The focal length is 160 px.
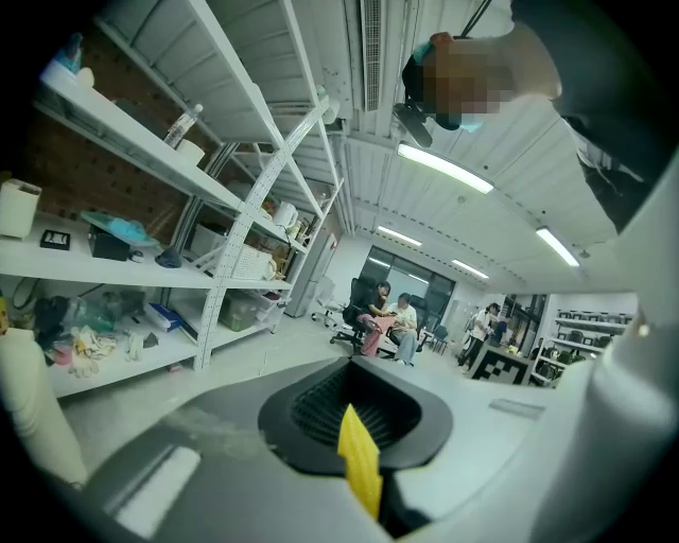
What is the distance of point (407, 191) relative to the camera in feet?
8.42

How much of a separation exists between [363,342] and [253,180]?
2.31m

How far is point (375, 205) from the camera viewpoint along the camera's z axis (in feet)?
11.48

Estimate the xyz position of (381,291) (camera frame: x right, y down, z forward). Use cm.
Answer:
(55.6, 21.0, 221.8)

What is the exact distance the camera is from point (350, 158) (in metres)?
2.34

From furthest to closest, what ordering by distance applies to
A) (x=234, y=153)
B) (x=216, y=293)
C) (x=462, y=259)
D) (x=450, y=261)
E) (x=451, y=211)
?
(x=450, y=261)
(x=462, y=259)
(x=451, y=211)
(x=234, y=153)
(x=216, y=293)

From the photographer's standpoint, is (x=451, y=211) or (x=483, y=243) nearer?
(x=451, y=211)

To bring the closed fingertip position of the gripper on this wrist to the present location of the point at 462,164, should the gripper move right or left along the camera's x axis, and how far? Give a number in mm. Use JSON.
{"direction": "right", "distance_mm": 1247}

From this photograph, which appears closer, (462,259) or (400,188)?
(400,188)

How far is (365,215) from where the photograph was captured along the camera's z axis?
4036 mm

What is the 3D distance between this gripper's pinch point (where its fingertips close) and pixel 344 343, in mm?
2299

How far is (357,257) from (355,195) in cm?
175.6

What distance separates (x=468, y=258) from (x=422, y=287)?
149.9 cm

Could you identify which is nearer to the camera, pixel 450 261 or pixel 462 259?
pixel 462 259

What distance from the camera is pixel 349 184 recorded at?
10.142ft

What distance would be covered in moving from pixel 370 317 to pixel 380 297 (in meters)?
0.42

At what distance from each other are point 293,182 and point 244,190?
1.270 feet

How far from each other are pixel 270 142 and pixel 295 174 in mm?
274

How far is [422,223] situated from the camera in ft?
10.88

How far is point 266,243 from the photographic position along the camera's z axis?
63.16 inches

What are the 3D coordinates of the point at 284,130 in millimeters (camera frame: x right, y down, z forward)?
(-495, -1265, 1063)

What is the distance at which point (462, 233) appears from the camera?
289.3 cm

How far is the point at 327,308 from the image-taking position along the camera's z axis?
2.59 meters

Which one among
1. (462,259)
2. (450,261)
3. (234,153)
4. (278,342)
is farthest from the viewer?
(450,261)

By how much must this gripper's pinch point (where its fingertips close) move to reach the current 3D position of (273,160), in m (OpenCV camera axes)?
(-0.378, -0.677, 0.603)

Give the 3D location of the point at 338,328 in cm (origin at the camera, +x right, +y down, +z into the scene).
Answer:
(-5.3, 91.3, 273.3)

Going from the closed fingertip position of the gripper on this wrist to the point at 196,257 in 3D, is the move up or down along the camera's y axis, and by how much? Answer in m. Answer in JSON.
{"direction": "up", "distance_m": 0.190}
